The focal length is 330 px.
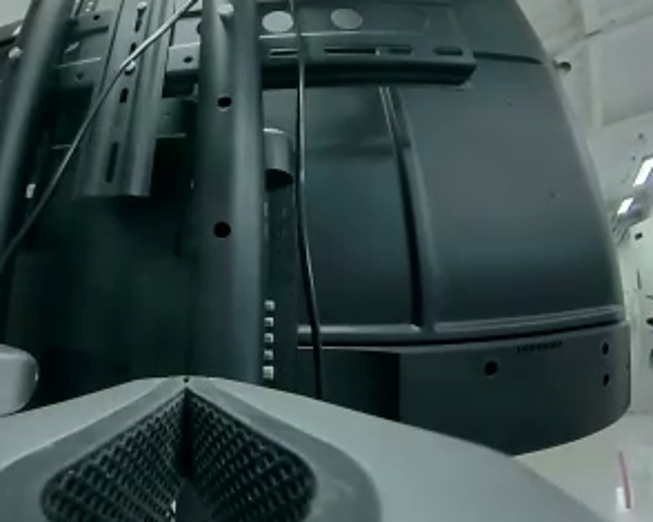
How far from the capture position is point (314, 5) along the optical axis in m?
0.287

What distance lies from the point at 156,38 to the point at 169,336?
0.944 ft

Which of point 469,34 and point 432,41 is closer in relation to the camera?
point 432,41

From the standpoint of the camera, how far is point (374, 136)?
353mm

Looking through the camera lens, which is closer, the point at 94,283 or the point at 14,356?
the point at 14,356

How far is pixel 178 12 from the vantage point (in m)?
0.263

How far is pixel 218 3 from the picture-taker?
21.4cm

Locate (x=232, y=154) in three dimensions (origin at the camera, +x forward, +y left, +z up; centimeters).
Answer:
(19.5, 5.5, 6.6)

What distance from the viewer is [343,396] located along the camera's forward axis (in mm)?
280

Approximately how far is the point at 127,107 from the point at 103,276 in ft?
0.525

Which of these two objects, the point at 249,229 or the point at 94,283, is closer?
the point at 249,229

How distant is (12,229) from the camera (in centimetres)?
18.9

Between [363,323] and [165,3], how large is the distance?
1.234 ft

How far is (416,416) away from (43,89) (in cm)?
44.4

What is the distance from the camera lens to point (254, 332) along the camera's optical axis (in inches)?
7.01

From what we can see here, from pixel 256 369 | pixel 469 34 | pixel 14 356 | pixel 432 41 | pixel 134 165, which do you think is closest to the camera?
pixel 14 356

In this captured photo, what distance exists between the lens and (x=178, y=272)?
0.270 m

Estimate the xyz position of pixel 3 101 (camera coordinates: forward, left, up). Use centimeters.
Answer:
(17.9, 27.5, 14.0)

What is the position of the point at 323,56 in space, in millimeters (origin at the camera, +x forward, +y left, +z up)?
(276, -8, 180)

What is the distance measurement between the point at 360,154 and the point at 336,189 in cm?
4.8

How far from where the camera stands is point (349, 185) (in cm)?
33.7

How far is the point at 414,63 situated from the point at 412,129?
81mm

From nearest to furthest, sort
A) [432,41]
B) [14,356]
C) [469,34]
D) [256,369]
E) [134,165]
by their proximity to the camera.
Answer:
[14,356]
[256,369]
[134,165]
[432,41]
[469,34]
